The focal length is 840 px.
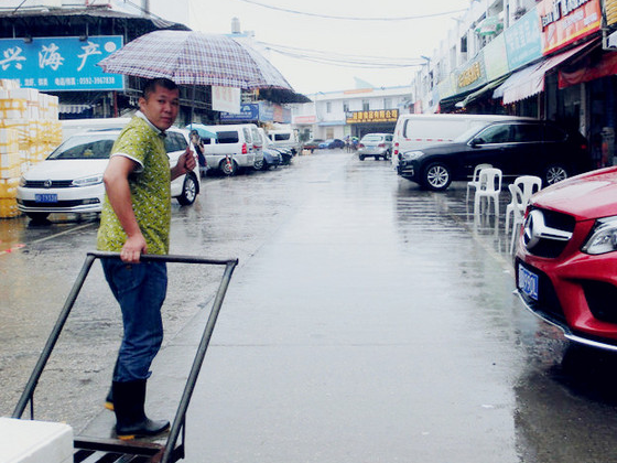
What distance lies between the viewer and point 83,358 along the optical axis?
19.5 feet

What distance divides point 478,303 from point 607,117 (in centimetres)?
1486

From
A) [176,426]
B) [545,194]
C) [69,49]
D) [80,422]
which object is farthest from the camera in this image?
[69,49]

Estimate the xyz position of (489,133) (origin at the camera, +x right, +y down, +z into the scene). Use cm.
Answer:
(438, -236, 1998)

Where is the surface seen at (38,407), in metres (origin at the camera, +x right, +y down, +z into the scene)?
(-1.54, 1.00, 4.92)

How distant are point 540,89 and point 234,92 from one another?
107 ft

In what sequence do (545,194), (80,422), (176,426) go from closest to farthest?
(176,426), (80,422), (545,194)

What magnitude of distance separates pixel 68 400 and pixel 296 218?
32.1ft

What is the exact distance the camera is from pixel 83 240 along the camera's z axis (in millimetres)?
12251

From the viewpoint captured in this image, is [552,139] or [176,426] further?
[552,139]

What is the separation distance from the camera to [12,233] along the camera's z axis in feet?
43.8

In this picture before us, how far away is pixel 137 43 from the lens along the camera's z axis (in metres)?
5.07

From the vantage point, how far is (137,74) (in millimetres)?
4805

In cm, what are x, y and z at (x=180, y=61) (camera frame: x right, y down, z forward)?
(-72, -97, 476)

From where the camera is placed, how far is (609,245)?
4591 mm

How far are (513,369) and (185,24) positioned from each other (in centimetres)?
4058

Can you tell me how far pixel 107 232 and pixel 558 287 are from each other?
2572 mm

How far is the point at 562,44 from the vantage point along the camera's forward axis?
1788cm

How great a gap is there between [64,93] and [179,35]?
1106 inches

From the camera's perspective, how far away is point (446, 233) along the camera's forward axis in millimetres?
12074

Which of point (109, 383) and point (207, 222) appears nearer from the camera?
point (109, 383)

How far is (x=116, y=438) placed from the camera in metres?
3.76
